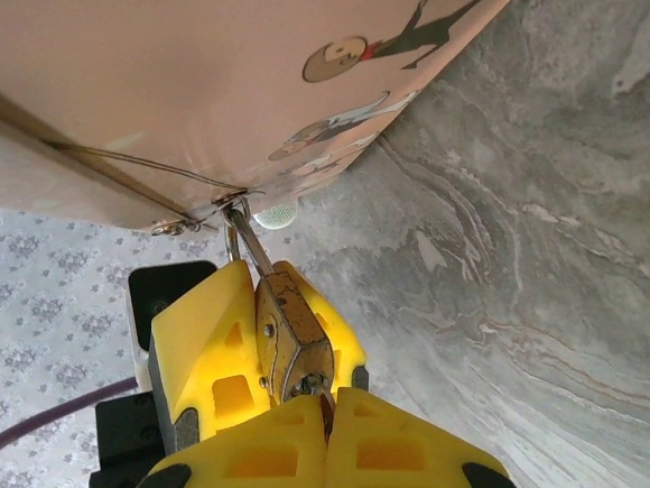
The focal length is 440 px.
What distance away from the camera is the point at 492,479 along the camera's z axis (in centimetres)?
5.9

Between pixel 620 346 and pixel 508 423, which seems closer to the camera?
pixel 620 346

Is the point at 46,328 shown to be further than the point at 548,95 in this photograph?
Yes

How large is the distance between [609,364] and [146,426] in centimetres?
14.5

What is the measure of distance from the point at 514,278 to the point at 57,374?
30.38 inches

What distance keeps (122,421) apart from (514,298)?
139mm

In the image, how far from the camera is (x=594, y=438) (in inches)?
4.56

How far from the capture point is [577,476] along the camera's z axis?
0.135 metres

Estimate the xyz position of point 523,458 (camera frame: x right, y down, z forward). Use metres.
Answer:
(0.079, 0.085, 0.172)

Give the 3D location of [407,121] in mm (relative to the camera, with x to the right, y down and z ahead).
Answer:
(27, -40, 142)

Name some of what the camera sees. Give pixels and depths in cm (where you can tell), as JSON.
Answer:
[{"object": "pink tin", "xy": [185, 82]}, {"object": "padlock", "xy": [291, 339], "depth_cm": 9.5}, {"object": "counter", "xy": [544, 261], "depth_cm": 10.5}, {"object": "key", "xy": [325, 399], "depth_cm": 8.6}]

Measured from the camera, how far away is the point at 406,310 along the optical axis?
0.245 metres

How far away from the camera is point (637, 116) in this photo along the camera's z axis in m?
0.066

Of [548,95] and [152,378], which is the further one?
[152,378]

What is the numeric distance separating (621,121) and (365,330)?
1.213ft

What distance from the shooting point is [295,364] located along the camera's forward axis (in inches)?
3.73

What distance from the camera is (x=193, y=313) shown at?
0.117m

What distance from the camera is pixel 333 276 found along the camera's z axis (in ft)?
1.572
